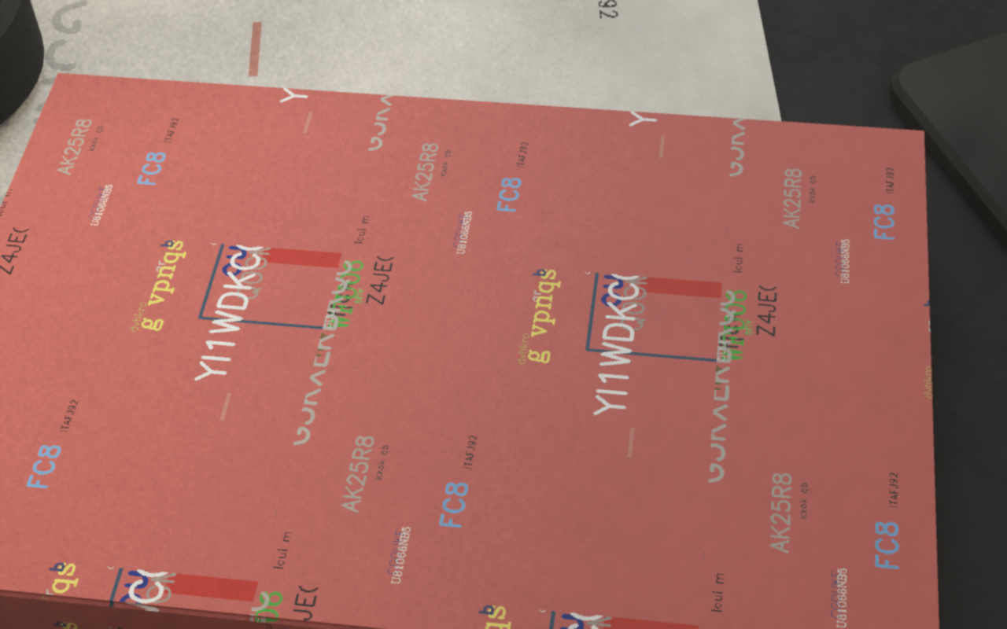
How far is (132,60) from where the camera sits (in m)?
0.550

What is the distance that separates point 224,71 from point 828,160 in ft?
0.648

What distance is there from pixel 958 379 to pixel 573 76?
0.157 meters

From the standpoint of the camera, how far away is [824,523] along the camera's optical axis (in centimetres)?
39.2

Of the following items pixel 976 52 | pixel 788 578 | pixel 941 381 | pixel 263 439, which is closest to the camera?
pixel 788 578

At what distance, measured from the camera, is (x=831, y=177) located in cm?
46.0

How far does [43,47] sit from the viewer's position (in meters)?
0.548

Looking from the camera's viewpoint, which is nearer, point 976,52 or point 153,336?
point 153,336

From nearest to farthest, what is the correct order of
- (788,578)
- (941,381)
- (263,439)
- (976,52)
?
(788,578) < (263,439) < (941,381) < (976,52)

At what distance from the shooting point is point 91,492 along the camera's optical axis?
0.404 metres

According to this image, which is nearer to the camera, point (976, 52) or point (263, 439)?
point (263, 439)

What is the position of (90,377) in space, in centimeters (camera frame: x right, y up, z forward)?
(-10.3, -1.6, 42.6)

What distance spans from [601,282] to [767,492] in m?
0.074

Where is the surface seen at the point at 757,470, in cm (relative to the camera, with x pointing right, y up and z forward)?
(5.9, -3.7, 40.1)

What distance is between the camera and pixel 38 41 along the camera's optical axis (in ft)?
1.777

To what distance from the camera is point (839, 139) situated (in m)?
0.469

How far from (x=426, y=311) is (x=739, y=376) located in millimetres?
81

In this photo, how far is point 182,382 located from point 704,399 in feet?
0.421

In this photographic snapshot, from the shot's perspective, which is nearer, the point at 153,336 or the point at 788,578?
the point at 788,578

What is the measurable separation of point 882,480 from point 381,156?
0.537 feet

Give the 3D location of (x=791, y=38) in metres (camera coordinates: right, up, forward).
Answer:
(0.092, 0.088, 0.546)

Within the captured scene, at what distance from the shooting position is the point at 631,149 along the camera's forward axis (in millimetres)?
469

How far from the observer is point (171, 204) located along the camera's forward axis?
18.19 inches
